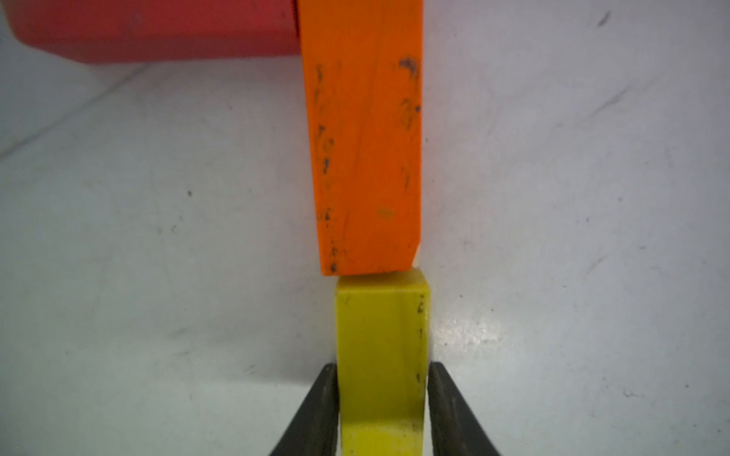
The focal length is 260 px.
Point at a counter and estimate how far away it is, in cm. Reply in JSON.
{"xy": [157, 236], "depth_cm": 7.6}
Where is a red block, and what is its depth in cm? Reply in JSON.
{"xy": [149, 28], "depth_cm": 5.2}
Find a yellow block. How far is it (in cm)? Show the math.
Position in the image: (381, 324)
Edges: (337, 362), (428, 362)
Apparent size = 428 - 337 = 91 px
Physical size ~ 2.7 cm
Distance from the camera = focal length * physical size / apparent size = 260 * 2.7 / 91 = 7.7 cm
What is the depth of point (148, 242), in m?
0.08
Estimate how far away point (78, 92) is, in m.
0.07
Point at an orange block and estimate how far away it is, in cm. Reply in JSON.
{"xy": [365, 137], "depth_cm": 5.9}
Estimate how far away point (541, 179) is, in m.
0.08
